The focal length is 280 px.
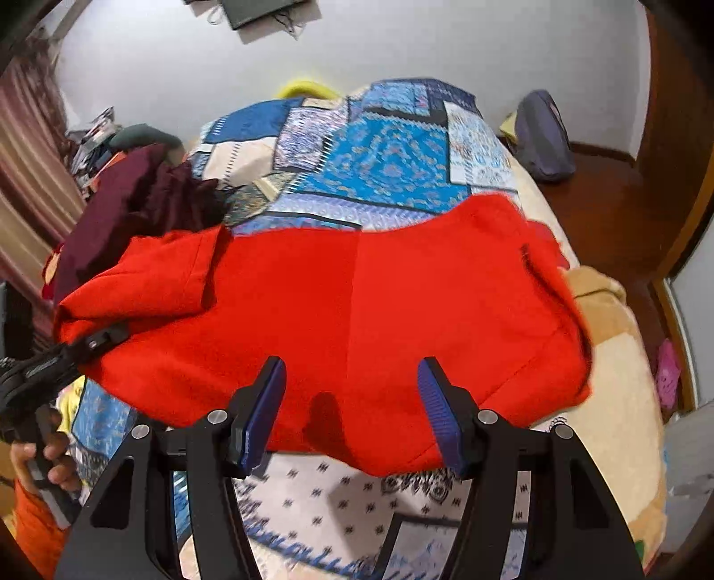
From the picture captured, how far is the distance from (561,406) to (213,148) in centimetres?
74.6

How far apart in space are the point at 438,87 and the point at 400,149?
0.305 meters

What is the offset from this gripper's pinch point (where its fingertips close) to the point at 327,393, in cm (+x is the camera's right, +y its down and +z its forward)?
(-1.4, 2.2, 2.8)

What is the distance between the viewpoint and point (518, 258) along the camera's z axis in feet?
0.666

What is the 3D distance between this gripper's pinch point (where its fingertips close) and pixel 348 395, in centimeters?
3.6

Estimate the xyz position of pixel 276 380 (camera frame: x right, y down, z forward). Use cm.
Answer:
(-2.7, 3.2, 9.9)

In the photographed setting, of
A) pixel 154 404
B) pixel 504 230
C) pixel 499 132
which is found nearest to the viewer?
pixel 154 404

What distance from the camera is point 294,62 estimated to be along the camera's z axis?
0.943 meters

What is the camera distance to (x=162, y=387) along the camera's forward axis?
144 mm

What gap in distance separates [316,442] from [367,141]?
1.472 ft

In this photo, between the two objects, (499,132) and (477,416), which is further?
(499,132)

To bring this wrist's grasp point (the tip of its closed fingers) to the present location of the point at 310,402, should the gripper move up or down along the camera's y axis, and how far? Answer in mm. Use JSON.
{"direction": "down", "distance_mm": 27}

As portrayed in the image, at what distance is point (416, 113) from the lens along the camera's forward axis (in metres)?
0.435

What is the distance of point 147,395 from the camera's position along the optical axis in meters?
0.141

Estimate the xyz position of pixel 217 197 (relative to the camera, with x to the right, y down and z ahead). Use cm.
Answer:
(-23.9, -17.7, 43.9)

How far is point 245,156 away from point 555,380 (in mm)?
642

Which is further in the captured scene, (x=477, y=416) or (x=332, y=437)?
(x=332, y=437)

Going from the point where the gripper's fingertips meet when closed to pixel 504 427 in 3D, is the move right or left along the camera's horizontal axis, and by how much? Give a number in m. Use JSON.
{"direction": "right", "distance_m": 0.045}

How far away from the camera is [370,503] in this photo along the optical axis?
14.9 cm

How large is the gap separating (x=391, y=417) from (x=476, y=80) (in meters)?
1.469

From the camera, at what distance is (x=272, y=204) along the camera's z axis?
1.111 ft

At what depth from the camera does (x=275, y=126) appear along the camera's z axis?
543 mm

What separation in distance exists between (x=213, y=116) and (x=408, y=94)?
127.0 cm

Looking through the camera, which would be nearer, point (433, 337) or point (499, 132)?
point (433, 337)

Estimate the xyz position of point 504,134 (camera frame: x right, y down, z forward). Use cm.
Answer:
(77.6, -80.4, 104.2)

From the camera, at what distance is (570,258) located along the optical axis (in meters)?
0.306

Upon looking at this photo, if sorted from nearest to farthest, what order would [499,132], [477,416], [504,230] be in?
[477,416] → [504,230] → [499,132]
